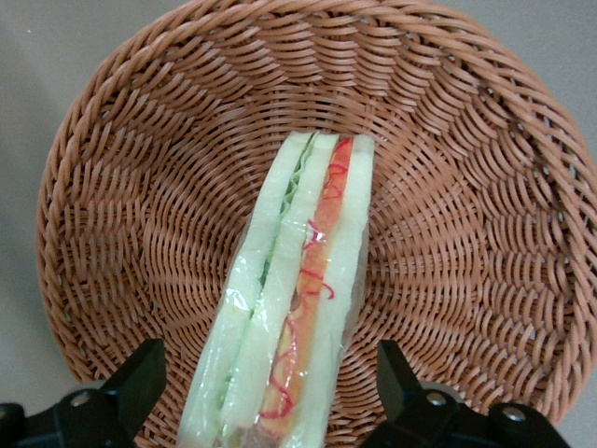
- What is the depth value of the surface at x=230, y=315?
- 0.135 metres
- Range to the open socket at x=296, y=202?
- Not in this picture
- Camera-to-wrapped triangular white-bread sandwich at x=290, y=308 range?
- 0.136 metres
- Checking: how far is the surface at x=239, y=367 from my camera right now?
- 0.126 metres
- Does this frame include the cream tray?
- No
